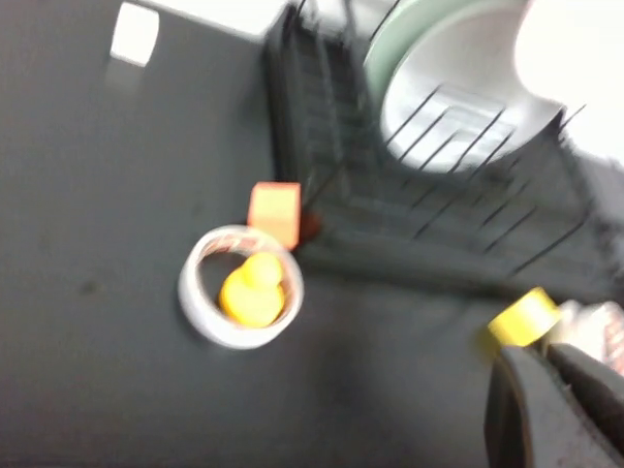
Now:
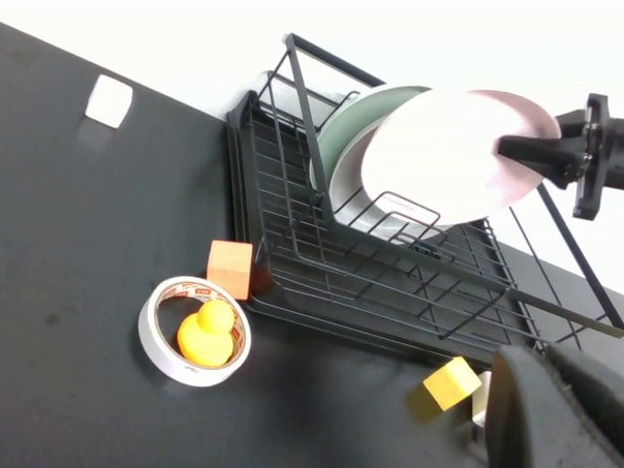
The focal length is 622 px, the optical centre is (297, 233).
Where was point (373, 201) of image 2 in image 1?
[433, 123]
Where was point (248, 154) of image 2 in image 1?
[291, 80]
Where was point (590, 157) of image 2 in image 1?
out of view
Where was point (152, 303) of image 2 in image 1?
[192, 262]
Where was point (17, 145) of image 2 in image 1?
[38, 94]
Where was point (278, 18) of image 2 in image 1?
out of view
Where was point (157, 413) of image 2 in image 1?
[204, 379]
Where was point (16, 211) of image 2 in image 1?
[42, 169]
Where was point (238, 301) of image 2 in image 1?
[286, 248]
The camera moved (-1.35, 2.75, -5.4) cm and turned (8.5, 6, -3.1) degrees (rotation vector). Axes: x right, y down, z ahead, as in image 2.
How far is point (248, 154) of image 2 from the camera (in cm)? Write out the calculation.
In image 1: (291, 80)
Lens distortion: small
With the camera's turn undone = (291, 80) rotated by (-8.5, -6, 3.1) degrees = (232, 173)
Disparity in y = 173 - 154 = 19 px
Pixels from centre = 173 - 233 = -60 px
Depth = (focal length · move down - pixels from centre · move ahead) / disparity = (622 · 2.75 - (-60) · (-5.4)) / 19 = (1710.5 - 324) / 19 = 1386.5 / 19 = 73.0 cm
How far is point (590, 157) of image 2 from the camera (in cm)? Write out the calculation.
In image 1: out of view, so can't triangulate
Estimated depth ≈ 57.8 cm
